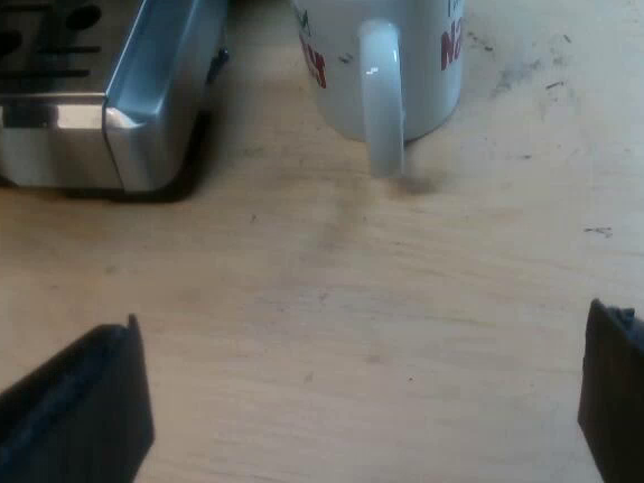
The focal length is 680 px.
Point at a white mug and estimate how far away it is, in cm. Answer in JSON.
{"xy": [375, 35], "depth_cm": 28.3}
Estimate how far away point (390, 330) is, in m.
0.300
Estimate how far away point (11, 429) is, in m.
0.073
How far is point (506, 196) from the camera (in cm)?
33.2
